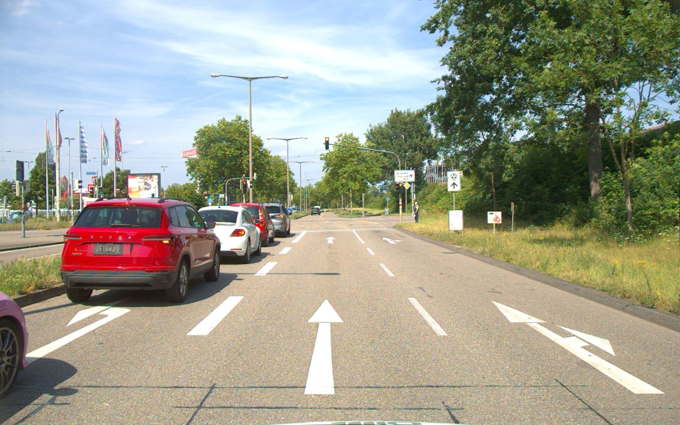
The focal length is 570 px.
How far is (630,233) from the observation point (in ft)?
56.0

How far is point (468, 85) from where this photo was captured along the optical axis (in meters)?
24.5

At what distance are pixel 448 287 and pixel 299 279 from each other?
319cm

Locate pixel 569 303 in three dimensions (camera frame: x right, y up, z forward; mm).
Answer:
(3625, -1454, 9242)

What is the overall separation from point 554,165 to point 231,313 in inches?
1236

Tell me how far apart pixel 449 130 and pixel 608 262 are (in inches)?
750

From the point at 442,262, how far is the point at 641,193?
895cm

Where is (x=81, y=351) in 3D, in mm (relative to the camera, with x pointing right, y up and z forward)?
(-2768, -1424, 5990)

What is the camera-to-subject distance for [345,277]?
12651 millimetres

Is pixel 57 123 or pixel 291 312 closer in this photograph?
pixel 291 312

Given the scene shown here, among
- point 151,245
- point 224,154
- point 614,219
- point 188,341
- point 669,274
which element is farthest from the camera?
point 224,154

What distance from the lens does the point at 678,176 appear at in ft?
66.8

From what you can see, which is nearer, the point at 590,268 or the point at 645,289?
the point at 645,289

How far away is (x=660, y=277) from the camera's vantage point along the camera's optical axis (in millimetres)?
9850

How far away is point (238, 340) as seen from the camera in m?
6.53

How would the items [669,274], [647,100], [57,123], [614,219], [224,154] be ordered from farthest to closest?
1. [224,154]
2. [57,123]
3. [614,219]
4. [647,100]
5. [669,274]

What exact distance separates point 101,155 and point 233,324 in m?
73.2

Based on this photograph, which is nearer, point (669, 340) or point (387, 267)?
point (669, 340)

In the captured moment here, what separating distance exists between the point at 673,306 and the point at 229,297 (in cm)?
672

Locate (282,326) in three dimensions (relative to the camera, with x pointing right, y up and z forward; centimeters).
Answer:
(-81, -144, 734)

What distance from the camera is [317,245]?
22642mm

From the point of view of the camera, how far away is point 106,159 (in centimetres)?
7434

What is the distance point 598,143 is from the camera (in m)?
26.7
